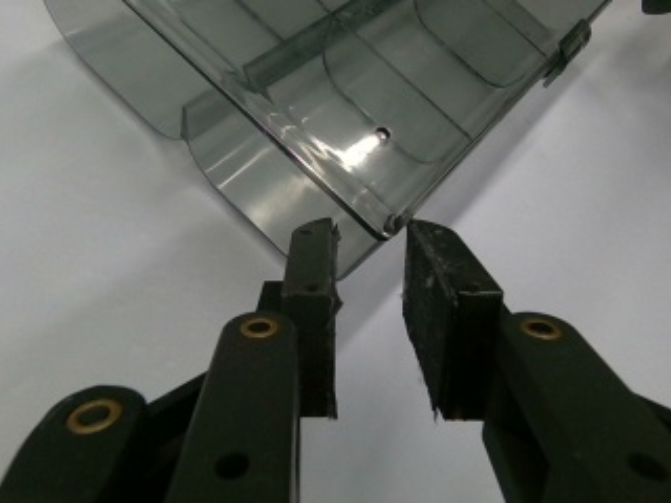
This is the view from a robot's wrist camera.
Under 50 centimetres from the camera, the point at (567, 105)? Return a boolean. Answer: True
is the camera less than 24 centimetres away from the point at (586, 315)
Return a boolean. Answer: True
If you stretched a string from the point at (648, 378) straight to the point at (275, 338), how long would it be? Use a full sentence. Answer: The straight-line distance between the point at (648, 378) and the point at (275, 338) is 15.6 centimetres.
